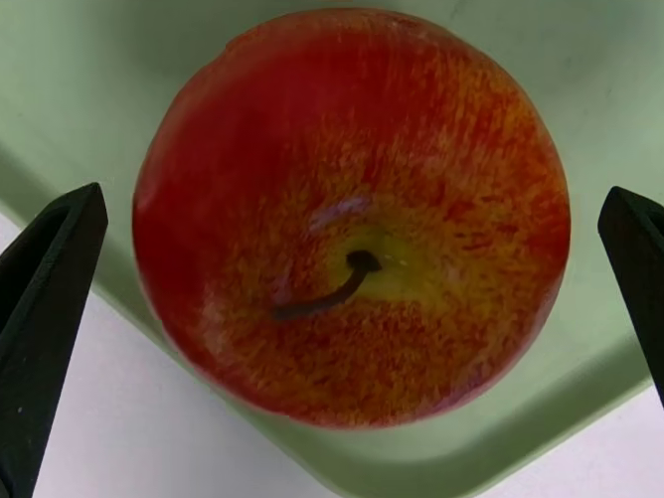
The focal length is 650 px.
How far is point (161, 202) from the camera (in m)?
0.100
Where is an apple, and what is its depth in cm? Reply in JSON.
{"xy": [353, 226], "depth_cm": 9.9}
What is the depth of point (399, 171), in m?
0.093
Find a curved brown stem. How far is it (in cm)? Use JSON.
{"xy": [362, 263], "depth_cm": 10.4}
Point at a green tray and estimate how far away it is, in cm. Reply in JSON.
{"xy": [22, 0], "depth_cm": 15.2}
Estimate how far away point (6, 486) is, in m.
0.079
